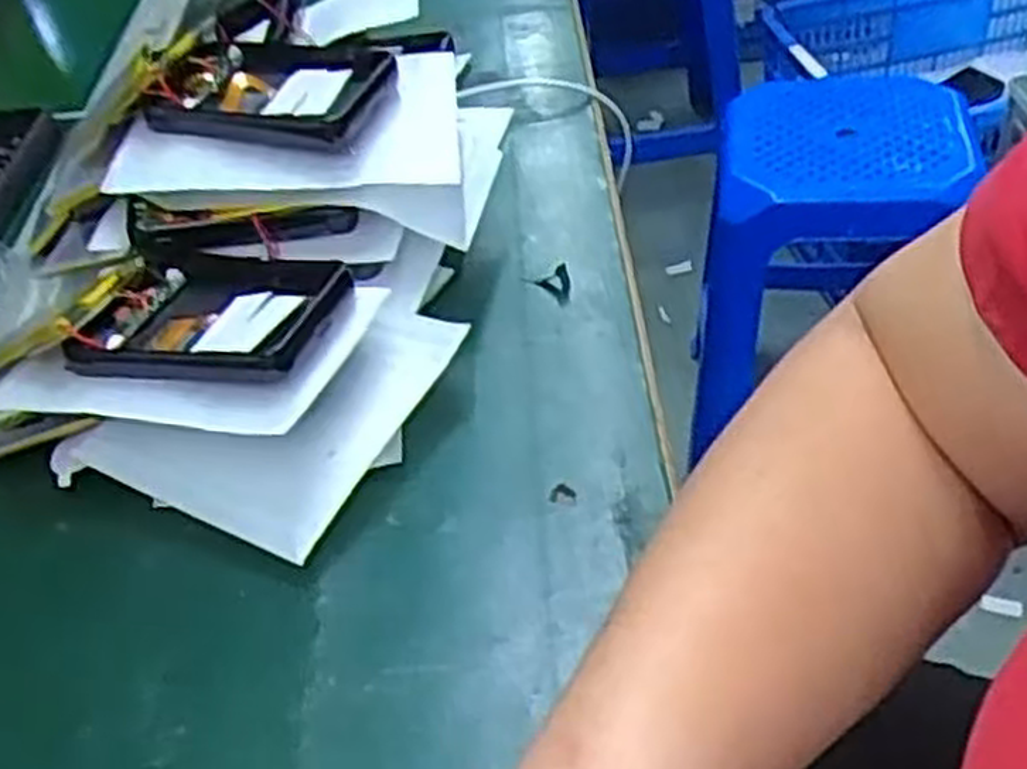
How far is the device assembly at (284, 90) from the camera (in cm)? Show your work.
Opposite edges: (145, 93), (382, 102)
Real size: about 11.4 cm
Size in pixels = sqrt((382 - 145)^2 + (102 - 93)^2) = 237 px
Focal length: about 1090 px
Depth = focal length * real size / size in pixels = 1090 * 11.4 / 237 = 52.4 cm
